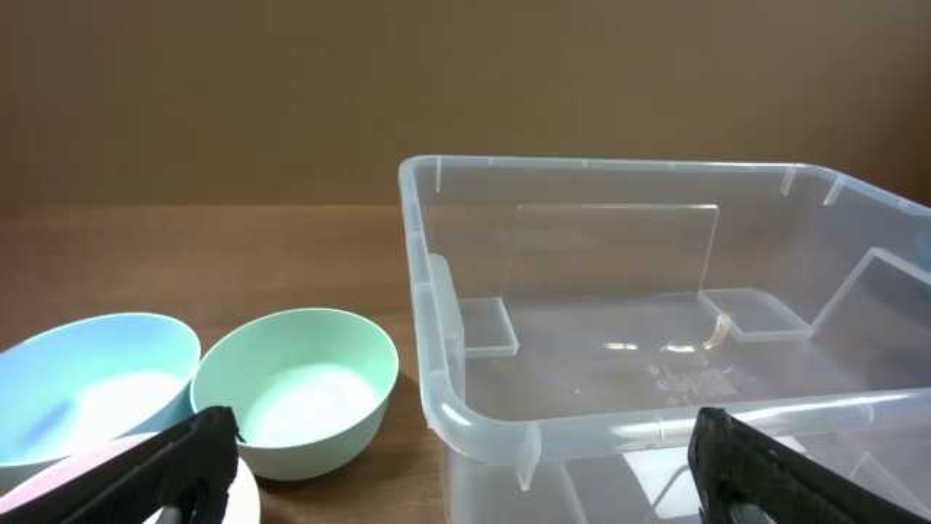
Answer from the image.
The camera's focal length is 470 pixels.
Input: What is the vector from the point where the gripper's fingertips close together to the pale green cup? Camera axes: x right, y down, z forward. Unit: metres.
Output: [-0.120, 0.043, 0.244]
